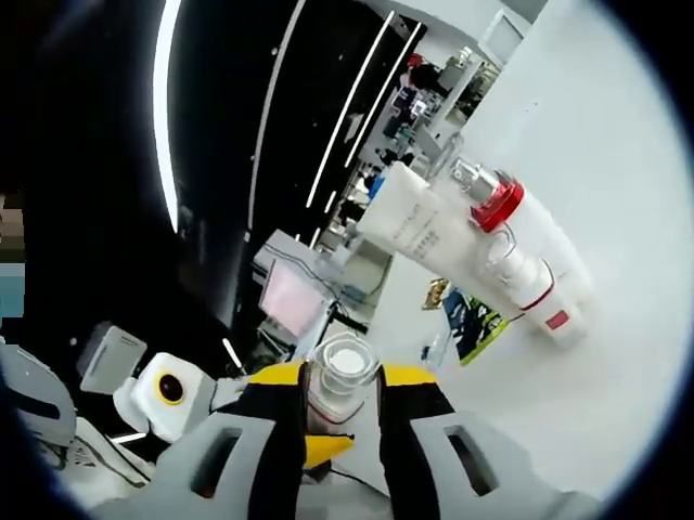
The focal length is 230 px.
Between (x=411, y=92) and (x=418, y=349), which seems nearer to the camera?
(x=418, y=349)

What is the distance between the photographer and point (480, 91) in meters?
2.08

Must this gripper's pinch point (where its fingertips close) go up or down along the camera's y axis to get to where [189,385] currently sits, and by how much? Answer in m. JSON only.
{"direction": "down", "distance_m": 0.047}

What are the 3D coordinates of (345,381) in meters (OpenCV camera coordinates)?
(0.001, 0.058, 0.100)

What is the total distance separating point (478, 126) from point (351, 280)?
3399 millimetres

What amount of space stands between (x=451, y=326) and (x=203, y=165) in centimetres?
303.1

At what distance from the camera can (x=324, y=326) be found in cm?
66.1

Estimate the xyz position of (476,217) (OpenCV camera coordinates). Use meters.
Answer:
(0.081, -0.027, 0.121)

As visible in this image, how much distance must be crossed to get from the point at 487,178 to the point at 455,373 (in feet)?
0.73

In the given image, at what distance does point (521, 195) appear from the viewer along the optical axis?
9.4cm

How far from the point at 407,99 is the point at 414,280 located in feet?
15.47

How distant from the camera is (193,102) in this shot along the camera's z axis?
1566mm

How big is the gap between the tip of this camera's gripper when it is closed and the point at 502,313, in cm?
12.5

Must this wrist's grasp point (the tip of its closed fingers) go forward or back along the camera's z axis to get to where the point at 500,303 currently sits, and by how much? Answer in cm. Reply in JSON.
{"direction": "forward", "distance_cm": 1.9}

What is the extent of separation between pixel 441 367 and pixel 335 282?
391.8 centimetres

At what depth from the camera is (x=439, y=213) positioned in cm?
13.3

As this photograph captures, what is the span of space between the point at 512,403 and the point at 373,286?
3721 mm

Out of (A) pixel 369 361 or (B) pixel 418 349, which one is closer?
(A) pixel 369 361

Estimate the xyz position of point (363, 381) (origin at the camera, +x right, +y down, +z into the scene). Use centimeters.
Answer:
(1.0, 5.9, 10.0)

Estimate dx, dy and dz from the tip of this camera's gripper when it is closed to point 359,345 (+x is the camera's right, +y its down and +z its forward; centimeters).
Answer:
(-0.3, -1.3, -1.7)

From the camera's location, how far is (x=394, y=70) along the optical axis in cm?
345.4

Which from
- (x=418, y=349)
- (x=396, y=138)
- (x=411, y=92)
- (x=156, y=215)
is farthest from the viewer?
(x=396, y=138)

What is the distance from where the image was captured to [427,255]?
15.2 cm

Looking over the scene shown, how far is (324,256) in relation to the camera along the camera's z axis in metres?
4.24

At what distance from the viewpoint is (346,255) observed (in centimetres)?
389.4

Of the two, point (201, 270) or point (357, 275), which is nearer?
point (201, 270)

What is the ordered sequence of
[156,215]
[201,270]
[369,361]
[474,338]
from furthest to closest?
[156,215]
[201,270]
[474,338]
[369,361]
